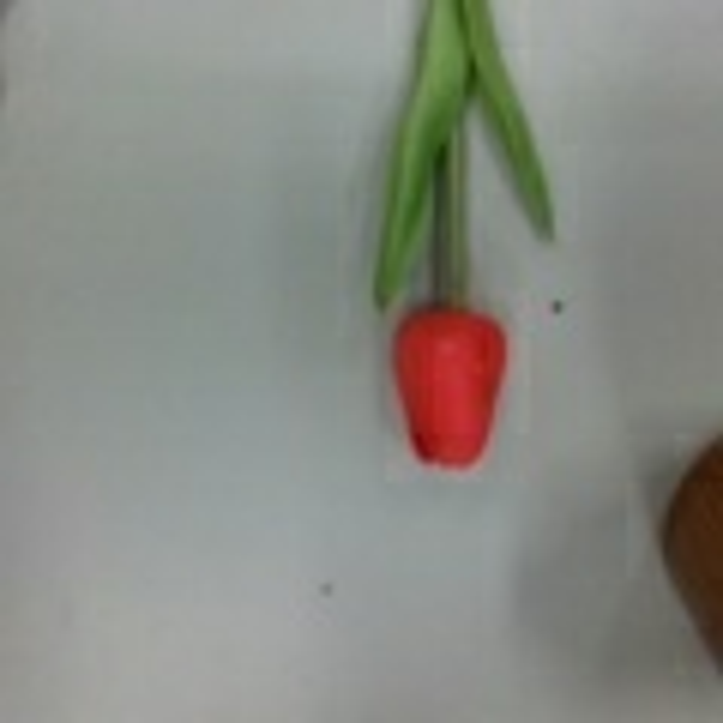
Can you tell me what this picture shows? A red tulip with green leaves lies upside down on a pale grey surface, with part of a rounded brown object at the right edge.
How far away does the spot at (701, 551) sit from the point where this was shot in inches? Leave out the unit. 11
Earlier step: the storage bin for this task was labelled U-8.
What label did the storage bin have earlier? The storage bin was labelled U-8.
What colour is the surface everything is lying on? The surface is a pale grey.
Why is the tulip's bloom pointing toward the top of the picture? It points toward the bottom.
